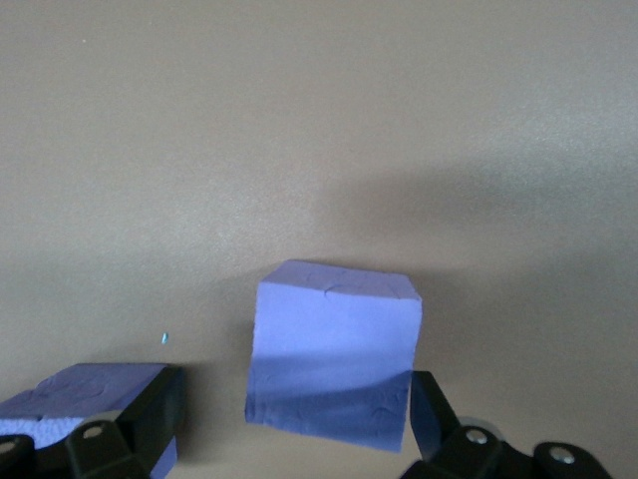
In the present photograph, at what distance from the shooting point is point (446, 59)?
0.618 ft

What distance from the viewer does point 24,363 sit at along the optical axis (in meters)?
0.221

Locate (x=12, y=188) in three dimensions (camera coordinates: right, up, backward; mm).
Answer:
(-172, 31, -213)

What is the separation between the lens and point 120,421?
0.376 ft

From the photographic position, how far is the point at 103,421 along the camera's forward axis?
110mm

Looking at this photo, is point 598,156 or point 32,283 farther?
point 32,283

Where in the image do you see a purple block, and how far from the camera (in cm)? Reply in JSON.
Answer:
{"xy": [335, 355], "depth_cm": 14.2}

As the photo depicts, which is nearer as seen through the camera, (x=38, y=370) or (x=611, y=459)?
(x=611, y=459)

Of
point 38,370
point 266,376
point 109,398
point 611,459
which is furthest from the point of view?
point 38,370

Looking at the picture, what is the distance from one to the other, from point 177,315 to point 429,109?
17.0 centimetres

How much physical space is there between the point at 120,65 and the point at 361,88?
0.128 metres

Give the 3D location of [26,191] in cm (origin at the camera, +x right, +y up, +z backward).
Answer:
(-16.4, 2.9, -21.2)

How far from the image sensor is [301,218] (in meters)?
0.201

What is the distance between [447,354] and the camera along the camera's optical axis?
20.0cm

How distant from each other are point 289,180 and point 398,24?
3.67 inches

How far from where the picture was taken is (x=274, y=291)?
0.467 ft

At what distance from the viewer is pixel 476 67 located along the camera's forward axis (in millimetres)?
187

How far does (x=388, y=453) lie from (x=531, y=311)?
10.6 centimetres
